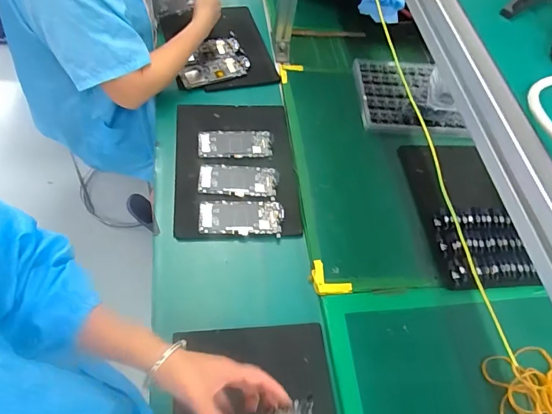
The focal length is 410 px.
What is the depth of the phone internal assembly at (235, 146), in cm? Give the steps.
Edge pixels: (197, 145), (272, 145)
Actual size ≈ 16.6 cm
Size in the image = 272 - 197 = 75 px
Depth = focal length * actual size / size in the image = 410 * 16.6 / 75 = 90.7 cm
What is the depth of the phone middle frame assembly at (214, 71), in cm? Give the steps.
Edge pixels: (178, 81), (249, 62)
Actual size ≈ 18.1 cm
Size in the image = sqrt((249 - 178)^2 + (81 - 62)^2) = 73 px
Depth = focal length * actual size / size in the image = 410 * 18.1 / 73 = 101.7 cm
